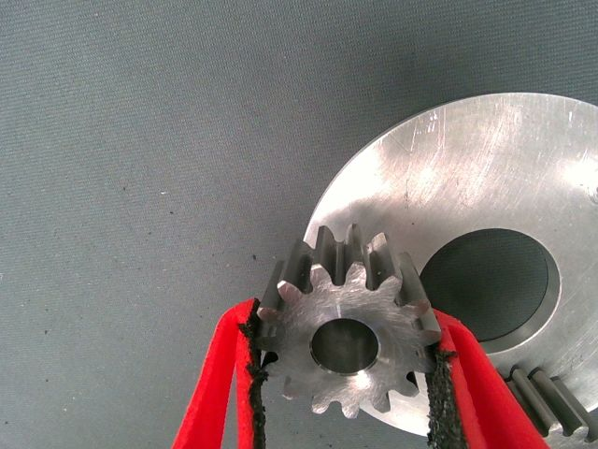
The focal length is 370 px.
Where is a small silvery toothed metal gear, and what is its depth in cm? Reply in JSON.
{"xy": [349, 326], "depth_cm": 8.3}
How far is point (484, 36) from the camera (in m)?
0.109
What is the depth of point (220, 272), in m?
0.139
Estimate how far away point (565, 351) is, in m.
0.131
